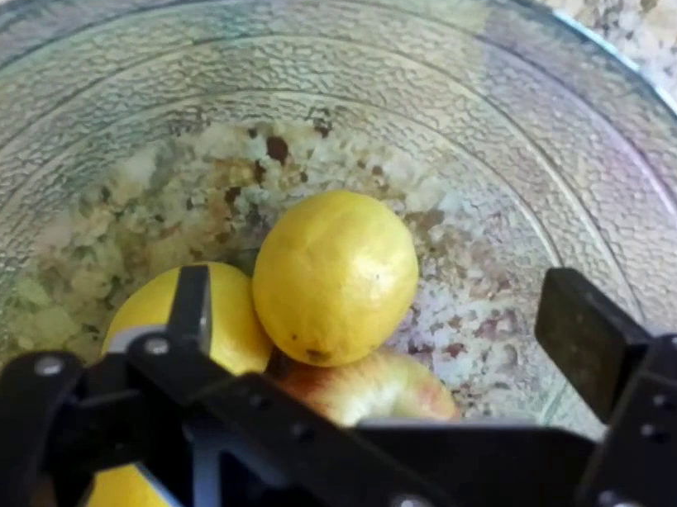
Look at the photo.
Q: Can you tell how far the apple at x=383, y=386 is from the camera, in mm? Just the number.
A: 214
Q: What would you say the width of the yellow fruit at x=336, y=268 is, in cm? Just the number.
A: 5.3
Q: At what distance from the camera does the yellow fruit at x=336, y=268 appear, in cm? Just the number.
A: 19.2
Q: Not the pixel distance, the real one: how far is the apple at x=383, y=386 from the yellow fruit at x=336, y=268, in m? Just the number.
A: 0.052
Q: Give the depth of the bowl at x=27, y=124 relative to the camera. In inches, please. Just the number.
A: 7.0
